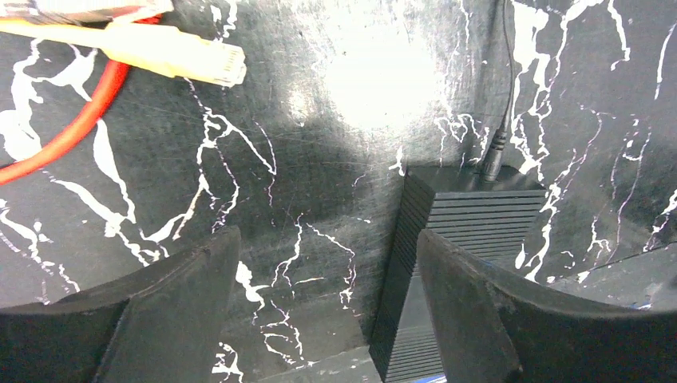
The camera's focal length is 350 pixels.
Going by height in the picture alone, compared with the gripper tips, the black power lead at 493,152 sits higher.
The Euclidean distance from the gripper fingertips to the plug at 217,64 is 3.1 in.
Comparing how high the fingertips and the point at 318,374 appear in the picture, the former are higher.
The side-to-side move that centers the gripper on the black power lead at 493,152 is 3.2 in right.
